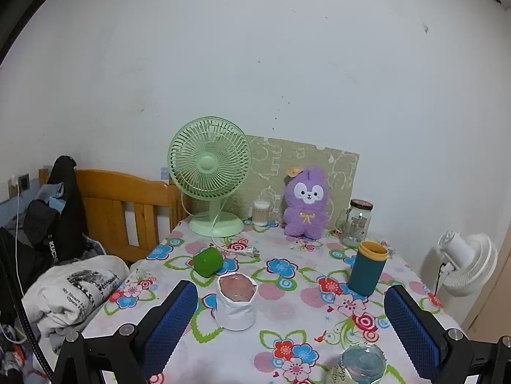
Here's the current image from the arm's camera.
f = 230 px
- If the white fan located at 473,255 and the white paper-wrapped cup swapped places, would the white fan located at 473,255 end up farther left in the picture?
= yes
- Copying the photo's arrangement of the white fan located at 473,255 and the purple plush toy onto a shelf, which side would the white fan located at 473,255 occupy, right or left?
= right
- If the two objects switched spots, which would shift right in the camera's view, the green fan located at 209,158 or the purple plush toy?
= the green fan
